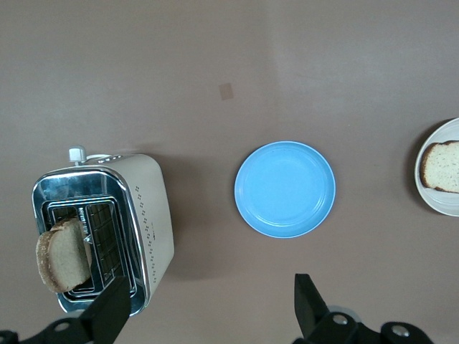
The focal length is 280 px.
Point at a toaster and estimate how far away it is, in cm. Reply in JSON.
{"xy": [113, 193], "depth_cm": 39.8}
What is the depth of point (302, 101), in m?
0.540
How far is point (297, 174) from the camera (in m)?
0.559
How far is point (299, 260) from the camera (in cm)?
60.4
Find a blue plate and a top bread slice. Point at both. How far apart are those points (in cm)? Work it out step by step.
Blue plate: pixel (284, 186), depth ≈ 56.5 cm
Top bread slice: pixel (439, 172), depth ≈ 54.2 cm
Gap in the image plane ≈ 30.3 cm
Depth gap = 56.5 - 54.2 = 2.3 cm
Distance = sqrt(gap in the image plane^2 + depth gap^2) = sqrt(30.3^2 + 2.3^2) = 30.4 cm
